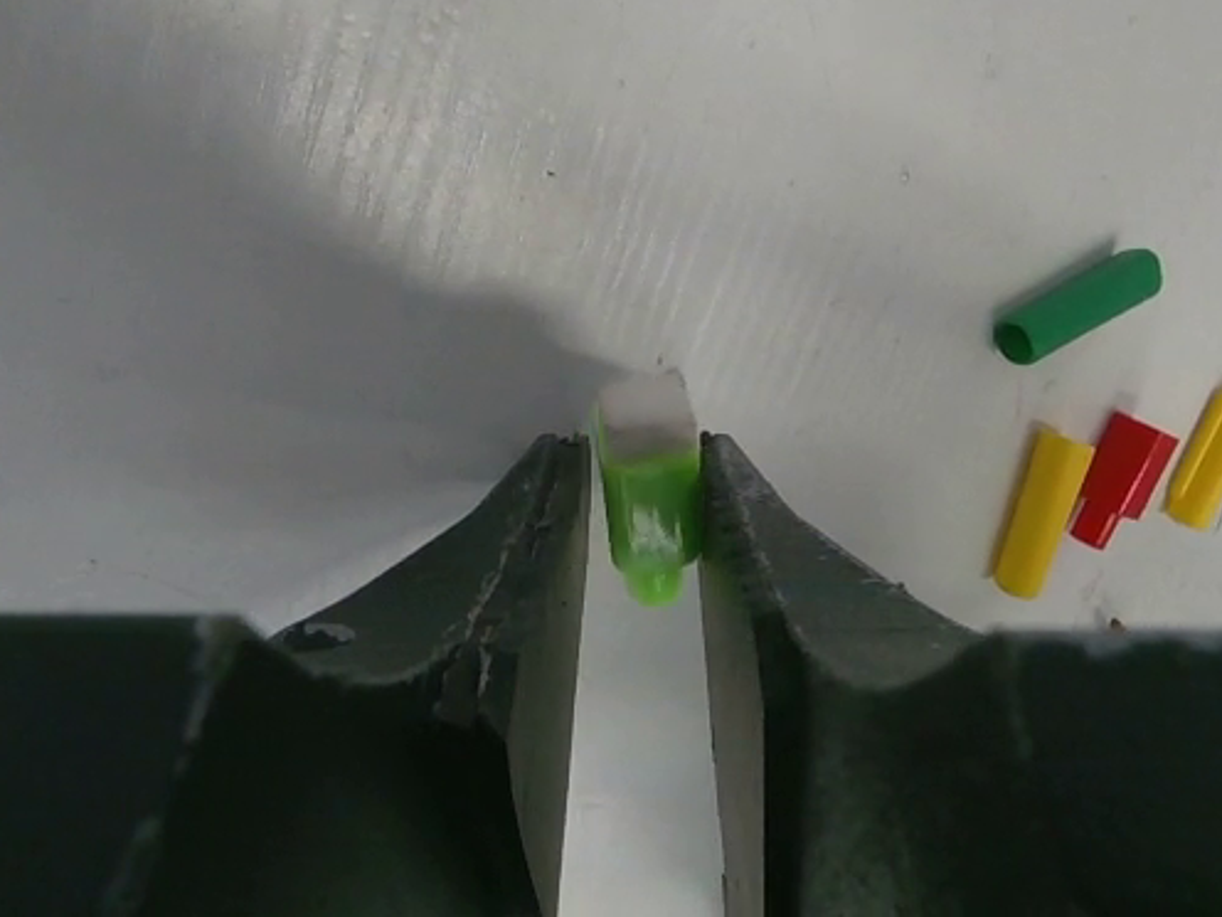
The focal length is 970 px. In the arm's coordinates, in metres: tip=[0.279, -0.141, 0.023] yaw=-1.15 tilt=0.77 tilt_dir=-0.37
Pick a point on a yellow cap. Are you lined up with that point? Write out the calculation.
Yellow cap: at (1058, 467)
Going straight down, the gripper lands at: (613, 433)
Offset right in the image ≈ 0.113 m
Offset up in the image ≈ -0.036 m
Image right, in the arm's axes = (cos(yaw), sin(yaw)) = (cos(-1.15), sin(-1.15)) = (0.408, -0.913)
Image up, in the arm's axes = (-sin(yaw), cos(yaw)) = (0.913, 0.408)
Move = offset right · image right + offset up · image up = 0.113 · (0.408, -0.913) + (-0.036) · (0.913, 0.408) = (0.013, -0.118) m
Goal = tip + move = (0.279, -0.141) + (0.013, -0.118) = (0.292, -0.259) m
Distance to move = √(0.013² + (-0.118)²) = 0.119 m
Lined up (within 0.02 m)? 0.119 ≥ 0.02, so no
